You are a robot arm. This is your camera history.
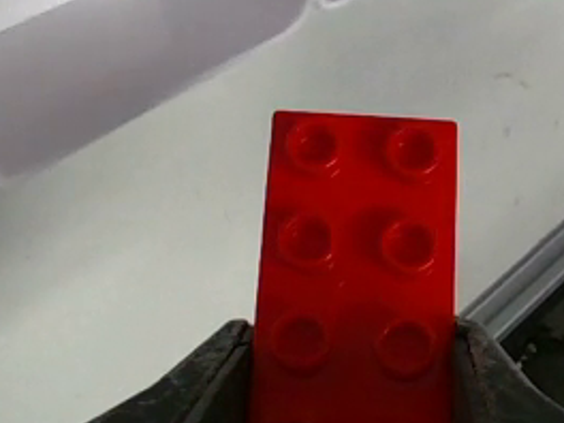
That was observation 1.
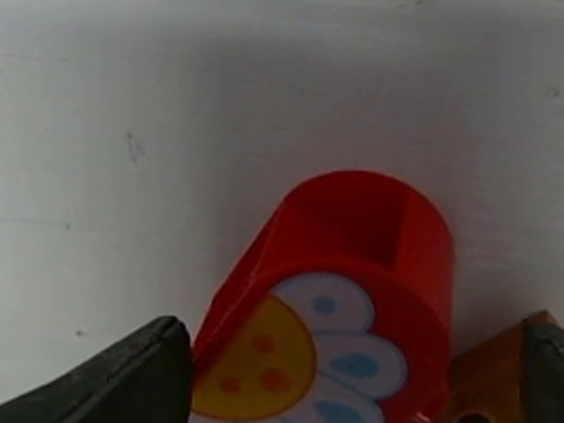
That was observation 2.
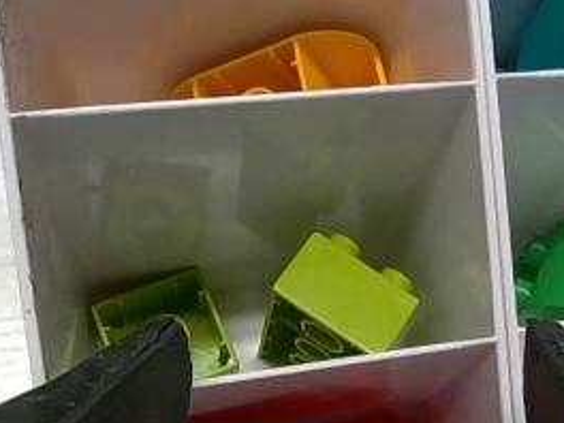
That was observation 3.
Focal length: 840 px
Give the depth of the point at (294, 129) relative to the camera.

18.1 cm

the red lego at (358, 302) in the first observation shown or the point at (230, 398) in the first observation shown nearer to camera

The point at (230, 398) in the first observation shown

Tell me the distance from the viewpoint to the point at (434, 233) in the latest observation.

20.7 cm

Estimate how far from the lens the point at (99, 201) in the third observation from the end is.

29.2 cm

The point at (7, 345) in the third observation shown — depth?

25.9 cm

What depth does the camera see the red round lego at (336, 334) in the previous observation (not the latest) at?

14.1 cm

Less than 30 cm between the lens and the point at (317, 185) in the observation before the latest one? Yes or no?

Yes

